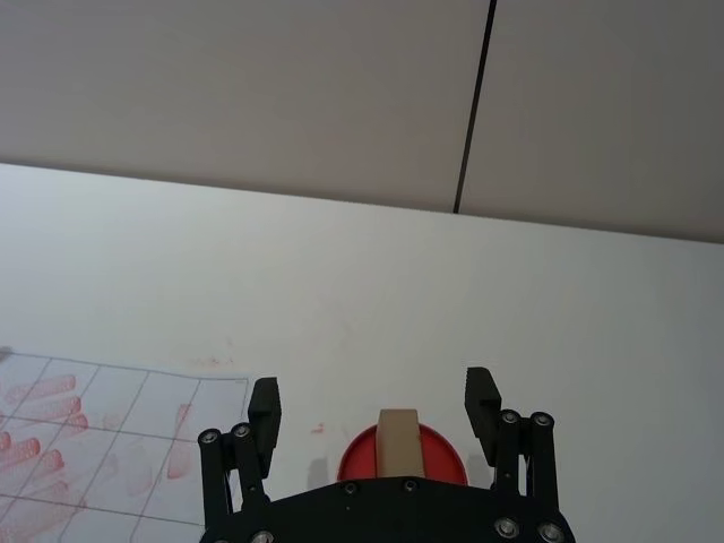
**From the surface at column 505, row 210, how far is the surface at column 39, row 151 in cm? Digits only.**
46.0

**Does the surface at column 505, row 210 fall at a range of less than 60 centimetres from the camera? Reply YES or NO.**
YES

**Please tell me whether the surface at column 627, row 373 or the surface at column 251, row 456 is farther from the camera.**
surface at column 627, row 373

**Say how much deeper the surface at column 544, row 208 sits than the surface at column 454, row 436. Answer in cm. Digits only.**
13.5

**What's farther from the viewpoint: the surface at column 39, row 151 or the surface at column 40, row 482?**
surface at column 39, row 151

